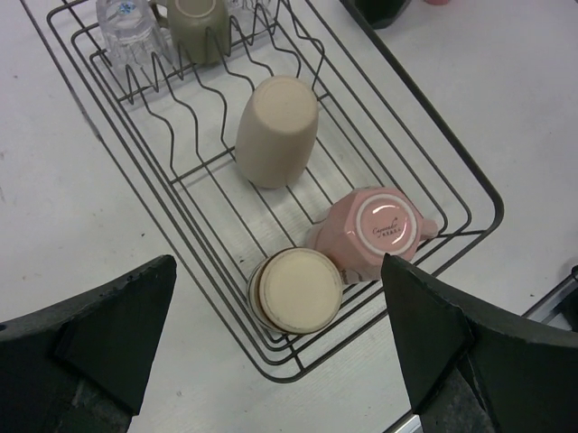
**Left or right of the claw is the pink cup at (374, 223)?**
Right.

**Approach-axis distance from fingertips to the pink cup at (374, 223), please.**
3.6 in.

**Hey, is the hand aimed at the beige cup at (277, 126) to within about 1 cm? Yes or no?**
No.

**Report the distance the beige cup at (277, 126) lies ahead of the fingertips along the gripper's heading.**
6.1 in.

